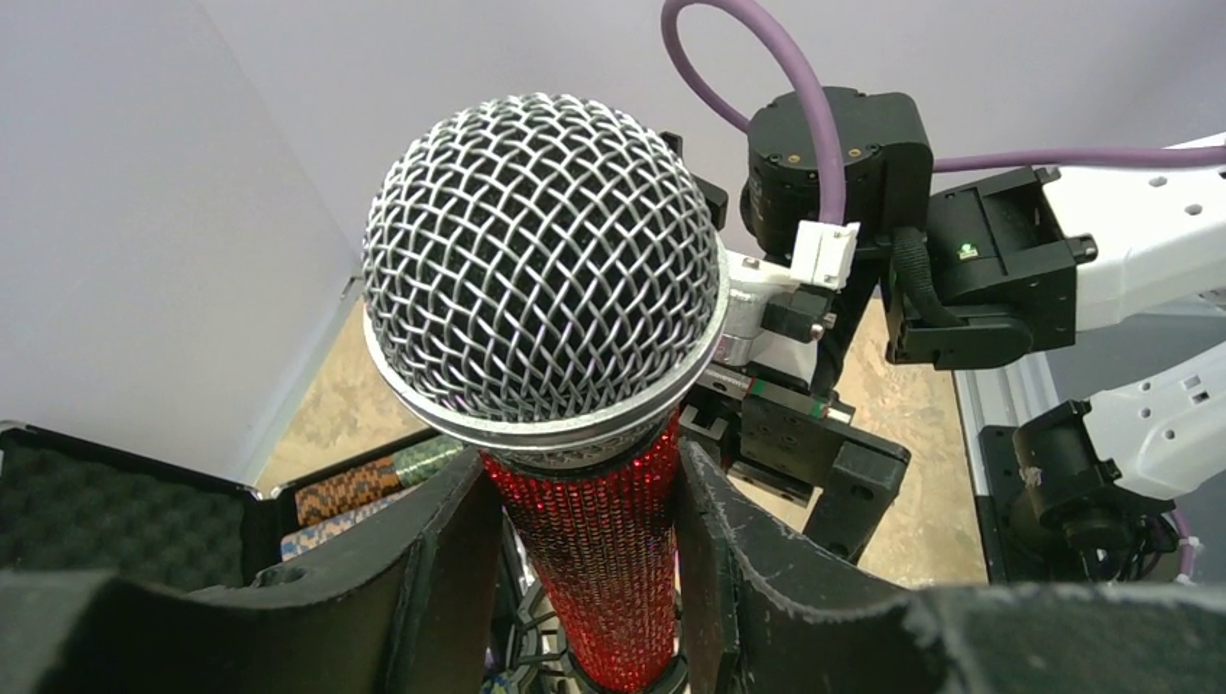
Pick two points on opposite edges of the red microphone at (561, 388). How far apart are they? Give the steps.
Physical span: about 4.2 cm
Endpoints: (374, 359), (675, 406)
Apparent span = sqrt((675 - 374)^2 + (406 - 359)^2) = 305 px
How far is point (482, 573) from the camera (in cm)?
11.9
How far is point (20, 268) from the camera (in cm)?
45.7
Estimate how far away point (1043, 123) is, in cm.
54.2
